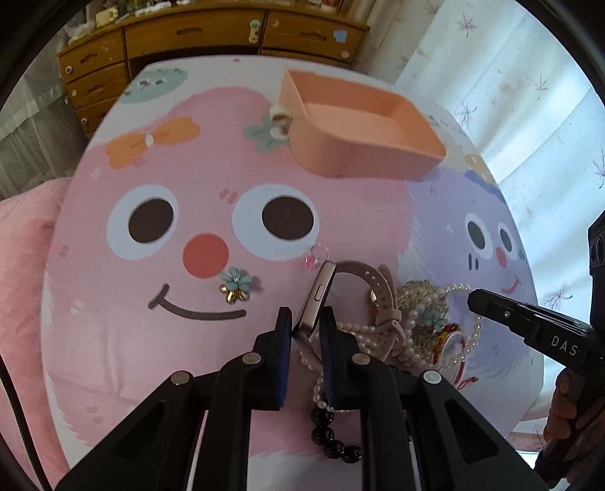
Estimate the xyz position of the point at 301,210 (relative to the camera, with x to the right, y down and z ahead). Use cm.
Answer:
(0.0, -3.8, 18.9)

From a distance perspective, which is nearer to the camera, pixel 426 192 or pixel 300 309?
pixel 300 309

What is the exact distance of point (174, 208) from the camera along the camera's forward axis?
6.46 inches

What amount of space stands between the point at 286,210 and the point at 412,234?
12.4 centimetres

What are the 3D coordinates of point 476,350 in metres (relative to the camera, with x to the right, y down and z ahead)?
(0.187, 0.100, 0.181)

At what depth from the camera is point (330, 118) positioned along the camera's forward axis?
0.248 metres

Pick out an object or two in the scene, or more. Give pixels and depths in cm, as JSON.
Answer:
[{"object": "watch", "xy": [321, 295], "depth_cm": 11.5}]

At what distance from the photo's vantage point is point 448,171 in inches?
10.96

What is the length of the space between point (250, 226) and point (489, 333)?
0.924 ft

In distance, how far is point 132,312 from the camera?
129mm

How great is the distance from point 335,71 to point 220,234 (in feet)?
1.252

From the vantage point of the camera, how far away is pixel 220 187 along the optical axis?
0.592ft

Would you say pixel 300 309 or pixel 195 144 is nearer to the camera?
pixel 300 309

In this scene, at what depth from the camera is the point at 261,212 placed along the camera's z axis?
180mm

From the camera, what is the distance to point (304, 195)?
0.641 feet

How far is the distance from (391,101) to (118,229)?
1.163 feet

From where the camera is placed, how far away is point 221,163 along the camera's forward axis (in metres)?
0.189

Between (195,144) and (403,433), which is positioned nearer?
(403,433)
